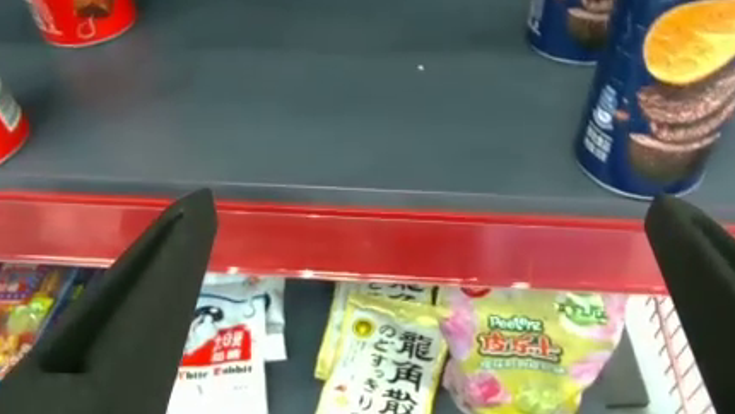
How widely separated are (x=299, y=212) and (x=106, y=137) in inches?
5.34

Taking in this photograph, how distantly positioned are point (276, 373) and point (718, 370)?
62.7 cm

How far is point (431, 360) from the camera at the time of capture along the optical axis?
25.73 inches

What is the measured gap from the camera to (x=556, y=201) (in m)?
0.280

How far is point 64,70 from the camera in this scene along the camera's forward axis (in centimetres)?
40.0

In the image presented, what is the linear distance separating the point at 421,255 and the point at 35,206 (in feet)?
0.684

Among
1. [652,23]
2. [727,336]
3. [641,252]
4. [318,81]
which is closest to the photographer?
[727,336]

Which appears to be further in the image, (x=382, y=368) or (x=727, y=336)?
(x=382, y=368)

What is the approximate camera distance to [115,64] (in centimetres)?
40.3

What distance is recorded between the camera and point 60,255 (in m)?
0.320

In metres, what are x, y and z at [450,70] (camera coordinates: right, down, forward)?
(0.054, -0.087, 0.370)

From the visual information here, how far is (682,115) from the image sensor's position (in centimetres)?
24.3

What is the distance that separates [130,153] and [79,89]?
0.088m

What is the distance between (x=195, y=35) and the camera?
42.5cm

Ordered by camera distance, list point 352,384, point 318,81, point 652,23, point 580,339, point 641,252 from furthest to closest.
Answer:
point 352,384
point 580,339
point 318,81
point 641,252
point 652,23

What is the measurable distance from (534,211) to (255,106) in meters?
0.180

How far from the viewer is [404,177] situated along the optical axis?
0.299 meters

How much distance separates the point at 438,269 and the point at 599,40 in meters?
0.182

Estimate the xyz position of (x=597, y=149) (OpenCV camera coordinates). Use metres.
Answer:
(0.113, -0.027, 0.277)

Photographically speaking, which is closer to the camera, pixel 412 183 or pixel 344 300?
pixel 412 183

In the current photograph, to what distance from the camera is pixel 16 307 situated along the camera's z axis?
72.9 centimetres

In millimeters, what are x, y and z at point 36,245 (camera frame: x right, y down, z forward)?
(-182, 22, 320)

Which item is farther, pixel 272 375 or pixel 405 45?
pixel 272 375
